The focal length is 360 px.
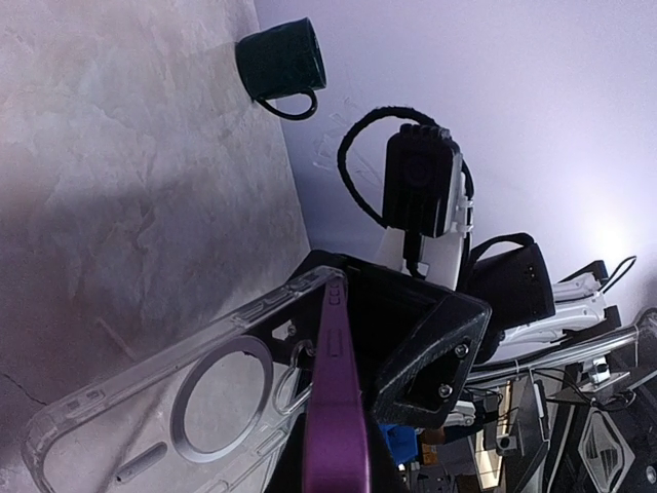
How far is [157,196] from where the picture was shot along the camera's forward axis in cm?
19.2

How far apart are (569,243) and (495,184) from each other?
207mm

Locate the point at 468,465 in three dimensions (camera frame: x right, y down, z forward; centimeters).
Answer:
(149.3, 234.4, 321.3)

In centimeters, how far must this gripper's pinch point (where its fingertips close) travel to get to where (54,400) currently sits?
10.1

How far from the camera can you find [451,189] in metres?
0.16

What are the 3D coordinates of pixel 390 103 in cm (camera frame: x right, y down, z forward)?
(10.1, -23.7, 56.1)

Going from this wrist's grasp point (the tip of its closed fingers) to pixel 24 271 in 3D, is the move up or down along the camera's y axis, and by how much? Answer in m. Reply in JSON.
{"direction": "up", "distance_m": 0.042}

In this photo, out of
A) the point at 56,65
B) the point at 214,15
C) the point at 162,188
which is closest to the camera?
the point at 56,65

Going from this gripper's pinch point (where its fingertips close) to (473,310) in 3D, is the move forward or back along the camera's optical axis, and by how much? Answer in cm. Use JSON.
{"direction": "forward", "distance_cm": 5.5}

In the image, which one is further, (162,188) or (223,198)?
(223,198)

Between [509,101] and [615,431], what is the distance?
3668mm

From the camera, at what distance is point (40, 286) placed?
0.10 meters

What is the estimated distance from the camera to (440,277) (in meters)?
0.19

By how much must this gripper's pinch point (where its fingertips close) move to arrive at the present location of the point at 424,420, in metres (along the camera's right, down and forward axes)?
(0.040, 0.025, 0.049)

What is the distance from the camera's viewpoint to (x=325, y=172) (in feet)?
2.00

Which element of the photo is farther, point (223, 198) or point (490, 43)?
point (490, 43)

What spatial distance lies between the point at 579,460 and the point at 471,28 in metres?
4.83

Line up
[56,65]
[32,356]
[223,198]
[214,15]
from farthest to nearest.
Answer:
1. [214,15]
2. [223,198]
3. [56,65]
4. [32,356]

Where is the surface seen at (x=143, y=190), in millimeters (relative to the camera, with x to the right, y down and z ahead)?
(-101, -31, 179)

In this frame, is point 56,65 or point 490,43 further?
point 490,43

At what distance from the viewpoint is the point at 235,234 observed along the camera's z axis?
295mm

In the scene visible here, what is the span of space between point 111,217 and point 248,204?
7.50 inches

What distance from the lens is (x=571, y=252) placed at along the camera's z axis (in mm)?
608

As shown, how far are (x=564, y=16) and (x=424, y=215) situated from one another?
0.62 m

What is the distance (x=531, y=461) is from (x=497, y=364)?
23.5 centimetres

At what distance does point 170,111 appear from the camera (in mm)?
216

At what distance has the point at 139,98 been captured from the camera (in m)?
0.18
